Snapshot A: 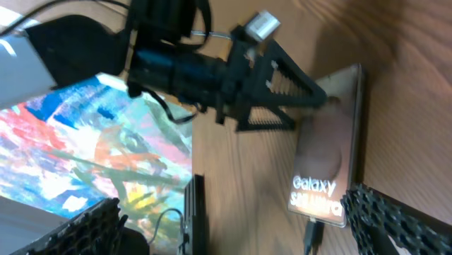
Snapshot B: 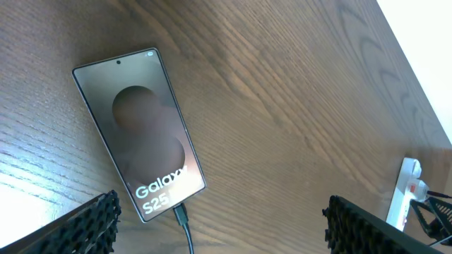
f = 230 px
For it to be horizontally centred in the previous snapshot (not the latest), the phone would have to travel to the left.
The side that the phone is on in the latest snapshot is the left.
